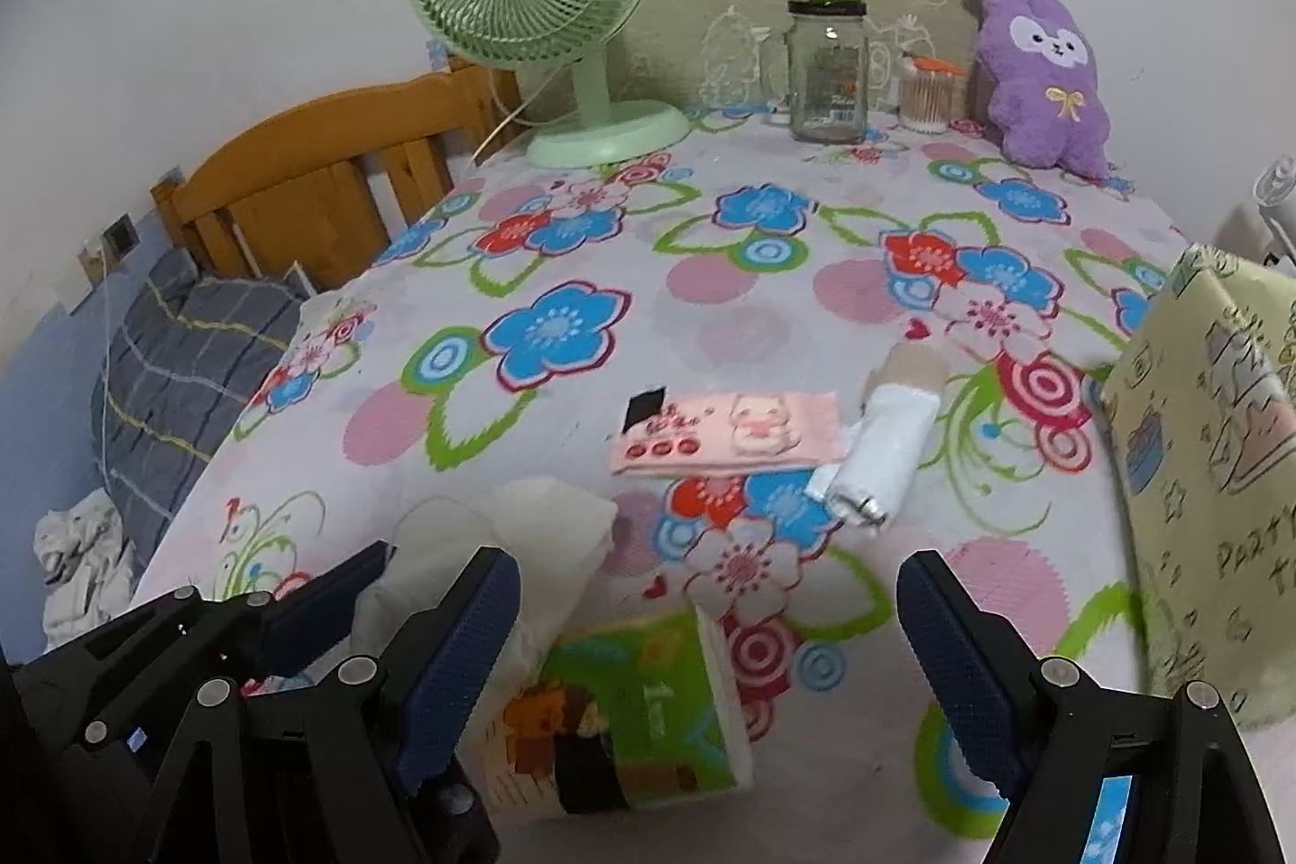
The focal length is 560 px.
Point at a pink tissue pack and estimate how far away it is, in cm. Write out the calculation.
Location: (693, 431)
Edge pixels: (621, 433), (841, 433)
Size in pixels = 841 - 621 = 220 px
Real size ~ 9.0 cm
Depth = focal length * real size / size in pixels = 560 * 9.0 / 220 = 22.9 cm
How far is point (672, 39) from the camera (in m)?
0.537
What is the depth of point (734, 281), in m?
0.312
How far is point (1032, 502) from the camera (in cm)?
19.2
